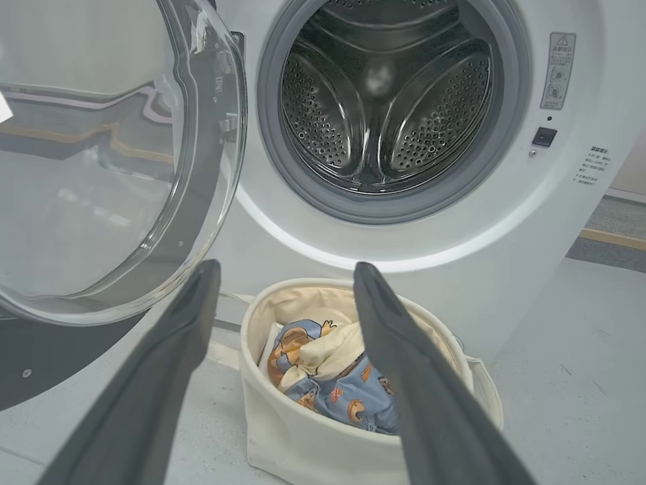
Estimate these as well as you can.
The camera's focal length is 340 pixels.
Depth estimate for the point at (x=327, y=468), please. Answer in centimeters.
42.6
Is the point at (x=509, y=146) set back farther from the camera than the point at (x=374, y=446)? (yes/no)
yes
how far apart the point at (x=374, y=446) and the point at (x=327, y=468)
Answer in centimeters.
10.9
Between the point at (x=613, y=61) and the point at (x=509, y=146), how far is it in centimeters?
13.1
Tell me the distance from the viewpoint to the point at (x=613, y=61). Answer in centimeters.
36.0
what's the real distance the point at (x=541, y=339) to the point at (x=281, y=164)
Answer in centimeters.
75.1
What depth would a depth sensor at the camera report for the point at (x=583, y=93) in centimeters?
38.9
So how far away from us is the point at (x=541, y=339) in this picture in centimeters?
82.5
